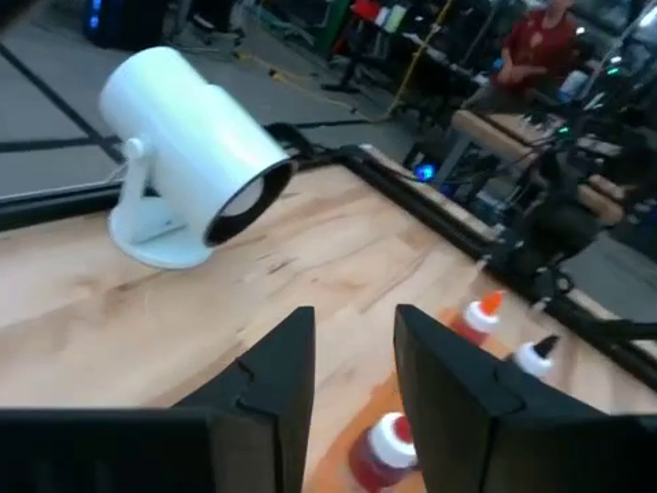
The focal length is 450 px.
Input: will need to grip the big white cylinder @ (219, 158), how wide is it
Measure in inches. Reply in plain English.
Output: The true width of the big white cylinder @ (219, 158) is 3.8 in.
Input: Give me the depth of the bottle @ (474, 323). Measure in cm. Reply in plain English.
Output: Seen from the camera, the bottle @ (474, 323) lies at a depth of 40.3 cm.
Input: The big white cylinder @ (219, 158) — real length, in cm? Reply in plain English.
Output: A ruler laid along the big white cylinder @ (219, 158) would read about 17.1 cm.
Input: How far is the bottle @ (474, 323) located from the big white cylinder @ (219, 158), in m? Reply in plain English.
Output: The segment joining the bottle @ (474, 323) and the big white cylinder @ (219, 158) has a length of 0.265 m.
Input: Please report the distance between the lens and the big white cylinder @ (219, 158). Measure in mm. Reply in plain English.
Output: The camera is separated from the big white cylinder @ (219, 158) by 345 mm.
